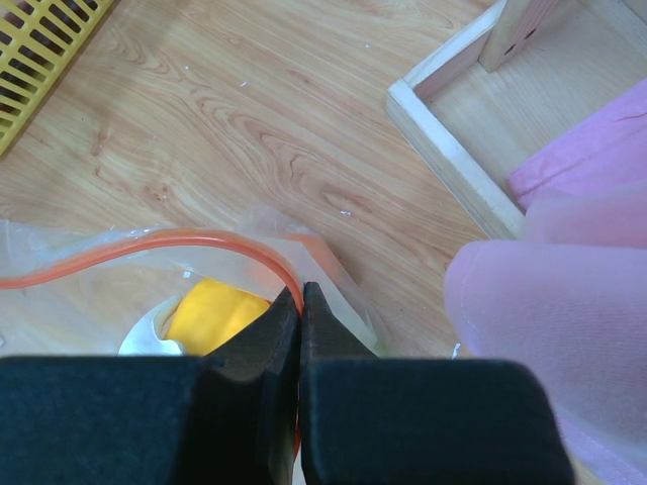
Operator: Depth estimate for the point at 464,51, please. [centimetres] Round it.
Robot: 31 cm
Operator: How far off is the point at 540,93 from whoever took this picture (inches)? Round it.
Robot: 13 in
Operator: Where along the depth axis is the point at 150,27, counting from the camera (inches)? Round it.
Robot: 16 in
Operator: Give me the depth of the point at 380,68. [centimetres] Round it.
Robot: 37 cm
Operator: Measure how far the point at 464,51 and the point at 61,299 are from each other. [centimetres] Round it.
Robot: 43 cm
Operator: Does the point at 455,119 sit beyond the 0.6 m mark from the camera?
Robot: no
